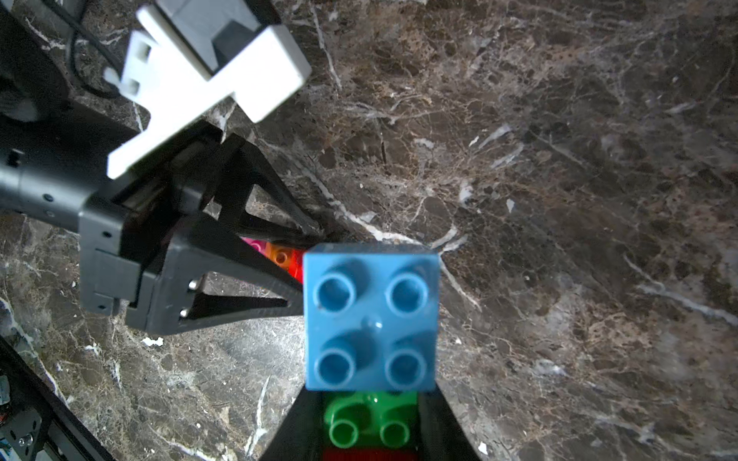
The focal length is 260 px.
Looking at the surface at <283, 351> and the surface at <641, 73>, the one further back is the surface at <283, 351>.
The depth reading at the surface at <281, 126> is 9 inches.
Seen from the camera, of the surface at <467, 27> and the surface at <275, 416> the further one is the surface at <275, 416>.
